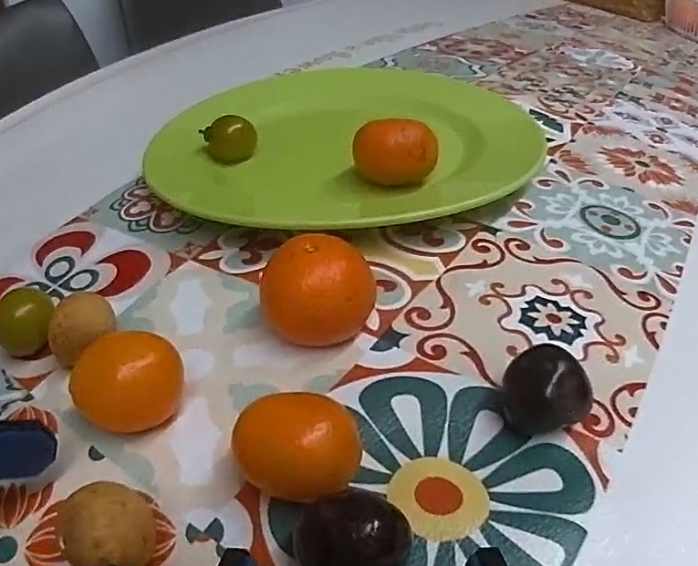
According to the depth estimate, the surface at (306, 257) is 7 inches from the camera.
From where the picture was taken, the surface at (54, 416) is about 7 inches away.
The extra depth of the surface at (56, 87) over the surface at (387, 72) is 17 inches.
